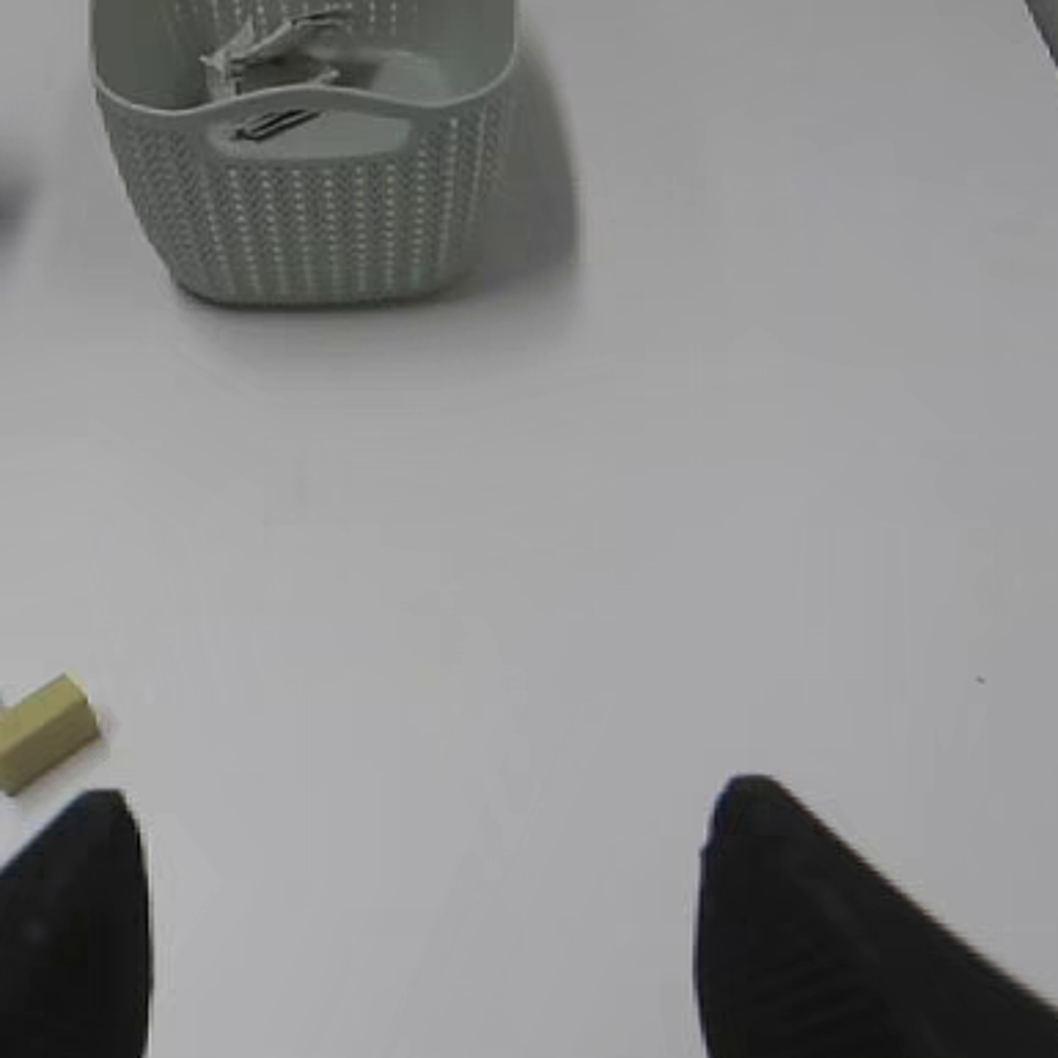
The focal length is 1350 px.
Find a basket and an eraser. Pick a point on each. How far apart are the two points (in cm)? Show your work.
Basket: at (306, 166), depth ≈ 43.9 cm
Eraser: at (34, 732), depth ≈ 37.0 cm
Difference across the image ≈ 19.0 cm
Depth difference = 43.9 − 37.0 = 6.9 cm
Straight-line distance = √(difference across the image² + depth difference²) = √(19.0² + 6.9²) = 20.2 cm
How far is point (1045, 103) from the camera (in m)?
0.58
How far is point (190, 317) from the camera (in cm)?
50.0
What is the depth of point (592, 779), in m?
0.38
